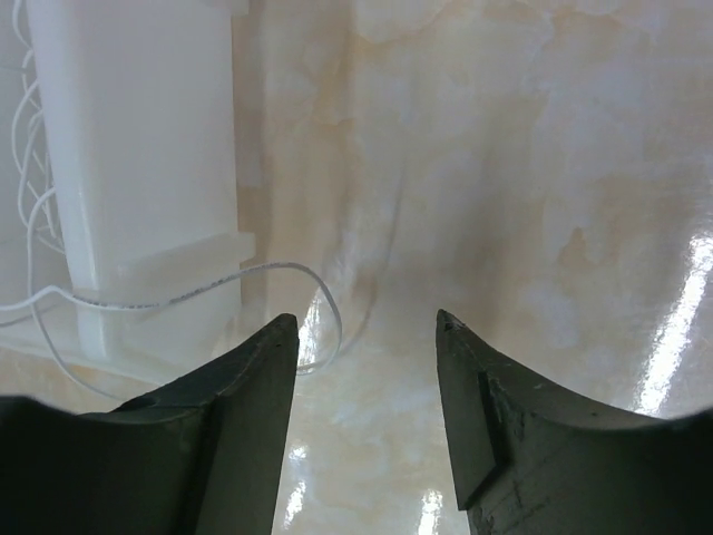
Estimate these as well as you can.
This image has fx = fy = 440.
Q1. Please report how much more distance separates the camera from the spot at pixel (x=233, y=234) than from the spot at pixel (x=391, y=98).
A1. Estimated 2.4 centimeters.

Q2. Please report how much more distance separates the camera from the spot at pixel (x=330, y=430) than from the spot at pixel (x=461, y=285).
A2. Estimated 3.5 centimeters.

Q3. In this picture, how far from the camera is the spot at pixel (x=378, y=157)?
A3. I'd say 15.5 centimeters.

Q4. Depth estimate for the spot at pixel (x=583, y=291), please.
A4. That's 14.3 centimeters.

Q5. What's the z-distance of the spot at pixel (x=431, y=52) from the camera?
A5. Somewhere near 14.1 centimeters.

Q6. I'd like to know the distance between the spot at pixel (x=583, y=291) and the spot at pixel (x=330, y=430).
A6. About 11.9 centimeters.

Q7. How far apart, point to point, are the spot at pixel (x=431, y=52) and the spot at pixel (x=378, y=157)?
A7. The distance is about 3.8 centimeters.

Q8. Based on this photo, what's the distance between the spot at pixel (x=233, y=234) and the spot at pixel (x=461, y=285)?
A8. Best guess: 9.0 centimeters.

